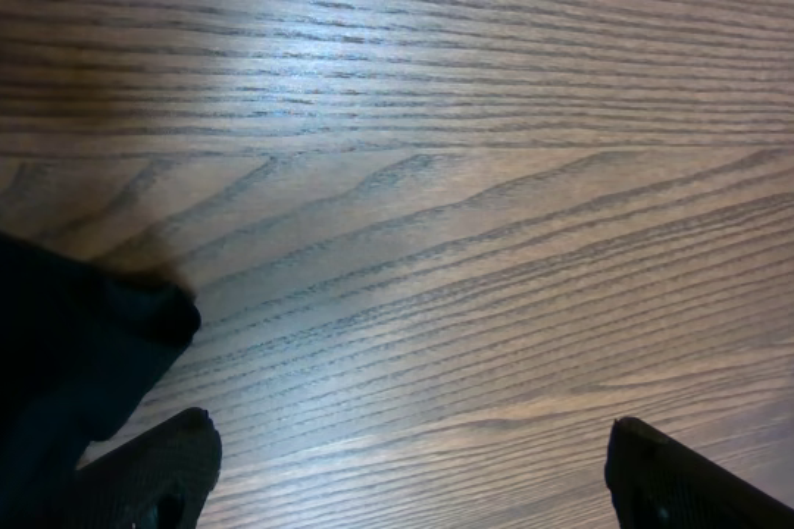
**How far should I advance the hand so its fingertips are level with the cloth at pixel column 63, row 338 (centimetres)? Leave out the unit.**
4.6

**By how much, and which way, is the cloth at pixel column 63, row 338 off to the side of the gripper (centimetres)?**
left by 10.3

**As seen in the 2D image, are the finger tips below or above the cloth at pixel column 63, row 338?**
below

